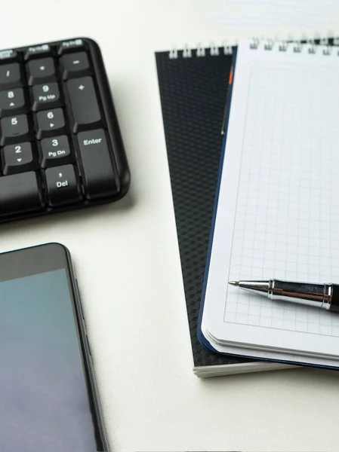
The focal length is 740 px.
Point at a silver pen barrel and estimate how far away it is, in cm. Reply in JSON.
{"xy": [292, 291], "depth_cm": 32.6}
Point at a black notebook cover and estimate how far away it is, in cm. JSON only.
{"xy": [194, 165], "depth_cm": 37.6}
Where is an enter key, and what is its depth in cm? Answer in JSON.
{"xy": [97, 165], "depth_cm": 36.3}
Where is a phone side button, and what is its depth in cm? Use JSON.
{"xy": [79, 299], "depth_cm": 34.0}
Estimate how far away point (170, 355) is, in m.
0.331
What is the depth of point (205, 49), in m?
0.421
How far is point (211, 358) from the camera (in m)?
0.324
